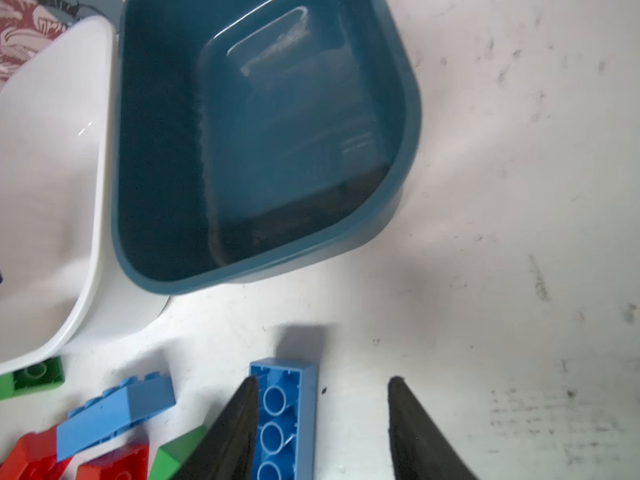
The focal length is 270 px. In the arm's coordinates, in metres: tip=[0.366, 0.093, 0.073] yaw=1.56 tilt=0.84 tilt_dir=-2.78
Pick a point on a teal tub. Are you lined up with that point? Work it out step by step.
Teal tub: pixel (272, 146)
Going straight down, the gripper lands at: (362, 365)
Error right in the picture ≈ -0.056 m
Error up in the picture ≈ 0.136 m
Picture right, in the arm's axes = (cos(yaw), sin(yaw)) = (cos(1.56), sin(1.56)) = (0.011, 1.000)
Picture up, in the arm's axes = (-sin(yaw), cos(yaw)) = (-1.000, 0.011)
Move = error right × picture right + error up × picture up = -0.056 × (0.011, 1.000) + 0.136 × (-1.000, 0.011) = (-0.137, -0.055) m
Target = tip + move = (0.366, 0.093) + (-0.137, -0.055) = (0.229, 0.038) m
Length of the move = √((-0.137)² + (-0.055)²) = 0.148 m
Lined up (within 0.02 m)? 0.148 ≥ 0.02, so no
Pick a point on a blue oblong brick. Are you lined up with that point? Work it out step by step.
Blue oblong brick: pixel (289, 415)
Going straight down, the gripper lands at: (362, 365)
Error right in the picture ≈ -0.036 m
Error up in the picture ≈ -0.021 m
Picture right, in the arm's axes = (cos(yaw), sin(yaw)) = (cos(1.56), sin(1.56)) = (0.011, 1.000)
Picture up, in the arm's axes = (-sin(yaw), cos(yaw)) = (-1.000, 0.011)
Move = error right × picture right + error up × picture up = -0.036 × (0.011, 1.000) + (-0.021) × (-1.000, 0.011) = (0.021, -0.036) m
Target = tip + move = (0.366, 0.093) + (0.021, -0.036) = (0.387, 0.057) m
Length of the move = √(0.021² + (-0.036)²) = 0.042 m
Lined up (within 0.02 m)? 0.042 ≥ 0.02, so no
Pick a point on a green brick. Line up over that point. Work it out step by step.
Green brick: pixel (27, 377)
Going straight down, the gripper lands at: (362, 365)
Error right in the picture ≈ -0.261 m
Error up in the picture ≈ -0.015 m
Picture right, in the arm's axes = (cos(yaw), sin(yaw)) = (cos(1.56), sin(1.56)) = (0.011, 1.000)
Picture up, in the arm's axes = (-sin(yaw), cos(yaw)) = (-1.000, 0.011)
Move = error right × picture right + error up × picture up = -0.261 × (0.011, 1.000) + (-0.015) × (-1.000, 0.011) = (0.012, -0.261) m
Target = tip + move = (0.366, 0.093) + (0.012, -0.261) = (0.378, -0.168) m
Length of the move = √(0.012² + (-0.261)²) = 0.261 m
Lined up before moving (within 0.02 m)? 0.261 ≥ 0.02, so no
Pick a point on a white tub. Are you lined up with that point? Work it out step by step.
White tub: pixel (35, 187)
Going straight down, the gripper lands at: (362, 365)
Error right in the picture ≈ -0.281 m
Error up in the picture ≈ 0.133 m
Picture right, in the arm's axes = (cos(yaw), sin(yaw)) = (cos(1.56), sin(1.56)) = (0.011, 1.000)
Picture up, in the arm's axes = (-sin(yaw), cos(yaw)) = (-1.000, 0.011)
Move = error right × picture right + error up × picture up = -0.281 × (0.011, 1.000) + 0.133 × (-1.000, 0.011) = (-0.136, -0.280) m
Target = tip + move = (0.366, 0.093) + (-0.136, -0.280) = (0.230, -0.187) m
Length of the move = √((-0.136)² + (-0.280)²) = 0.311 m
Lined up (within 0.02 m)? 0.311 ≥ 0.02, so no
